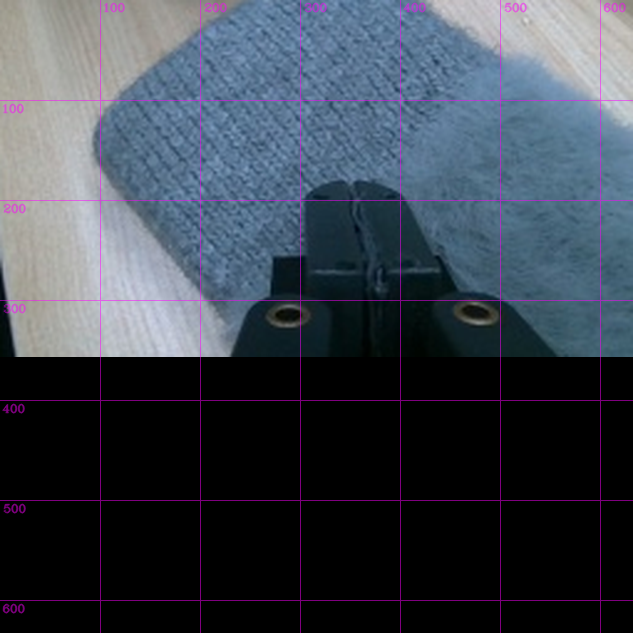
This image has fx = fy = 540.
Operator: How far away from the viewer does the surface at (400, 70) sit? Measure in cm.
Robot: Roughly 13.9 cm.
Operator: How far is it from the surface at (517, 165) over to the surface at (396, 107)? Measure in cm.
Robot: About 3.1 cm.
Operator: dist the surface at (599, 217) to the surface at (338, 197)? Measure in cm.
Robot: Best guess: 5.4 cm.
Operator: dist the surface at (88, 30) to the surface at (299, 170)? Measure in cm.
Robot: Estimated: 10.3 cm.
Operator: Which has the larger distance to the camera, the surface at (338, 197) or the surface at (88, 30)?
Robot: The surface at (88, 30) is the farther one.
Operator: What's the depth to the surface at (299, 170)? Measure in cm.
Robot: It's 11.8 cm away.
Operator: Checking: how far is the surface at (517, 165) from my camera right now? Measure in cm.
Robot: Depth: 11.3 cm.
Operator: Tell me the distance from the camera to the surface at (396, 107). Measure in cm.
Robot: I'd estimate 12.9 cm.
